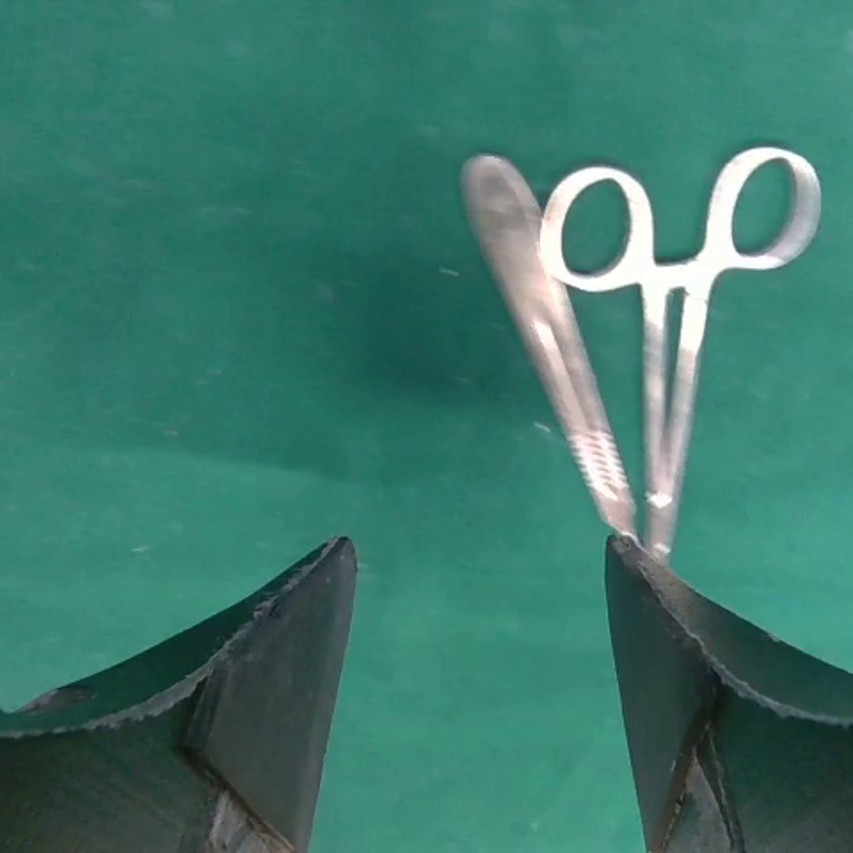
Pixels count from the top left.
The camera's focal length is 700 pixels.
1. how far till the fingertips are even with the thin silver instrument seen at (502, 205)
4.3cm
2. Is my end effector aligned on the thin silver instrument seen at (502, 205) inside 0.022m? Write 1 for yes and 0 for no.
0
